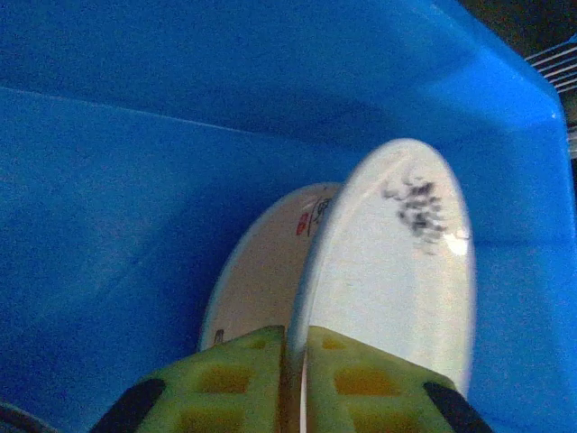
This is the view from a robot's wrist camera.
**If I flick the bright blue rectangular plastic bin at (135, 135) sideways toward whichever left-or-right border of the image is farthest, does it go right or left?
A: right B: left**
A

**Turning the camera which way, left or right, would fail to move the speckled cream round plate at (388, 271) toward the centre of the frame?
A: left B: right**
A

